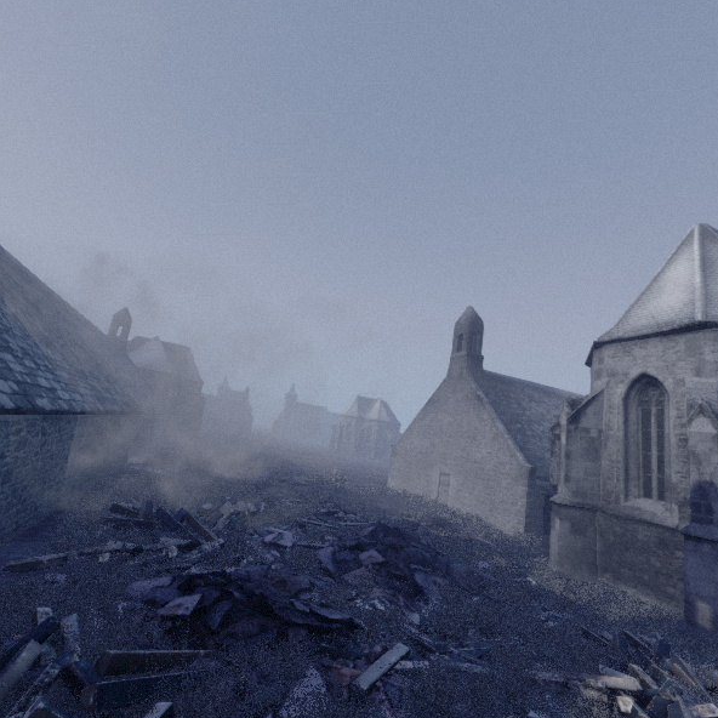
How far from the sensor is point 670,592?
32.7 ft

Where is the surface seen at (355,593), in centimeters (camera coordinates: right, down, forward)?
(-7, 462, 758)

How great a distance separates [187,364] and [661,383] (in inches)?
2050

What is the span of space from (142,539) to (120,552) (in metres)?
1.08

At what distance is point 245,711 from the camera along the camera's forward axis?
4030 mm

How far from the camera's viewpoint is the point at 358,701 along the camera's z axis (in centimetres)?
442

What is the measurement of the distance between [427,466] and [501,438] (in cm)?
722

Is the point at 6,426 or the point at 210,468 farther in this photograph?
the point at 210,468

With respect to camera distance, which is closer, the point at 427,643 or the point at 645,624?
the point at 427,643

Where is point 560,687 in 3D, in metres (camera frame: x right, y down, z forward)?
(2.83, 4.62, 5.51)

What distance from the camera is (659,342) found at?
11445mm

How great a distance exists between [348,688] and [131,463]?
20.2m

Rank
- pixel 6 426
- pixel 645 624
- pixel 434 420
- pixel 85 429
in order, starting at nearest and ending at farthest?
pixel 6 426 → pixel 645 624 → pixel 85 429 → pixel 434 420

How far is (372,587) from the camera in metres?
8.04

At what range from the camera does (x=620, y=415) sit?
39.3ft

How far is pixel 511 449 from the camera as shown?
1953 centimetres

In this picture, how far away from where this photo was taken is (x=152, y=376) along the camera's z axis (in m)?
46.8

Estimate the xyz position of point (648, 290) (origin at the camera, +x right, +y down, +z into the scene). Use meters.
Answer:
(9.60, -2.26, 13.22)

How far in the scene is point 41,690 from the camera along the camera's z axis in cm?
351

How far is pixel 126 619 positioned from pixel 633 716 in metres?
6.67

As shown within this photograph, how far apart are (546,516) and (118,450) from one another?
61.6 feet

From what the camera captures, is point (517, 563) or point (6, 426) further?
point (517, 563)

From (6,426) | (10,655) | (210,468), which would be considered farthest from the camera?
(210,468)
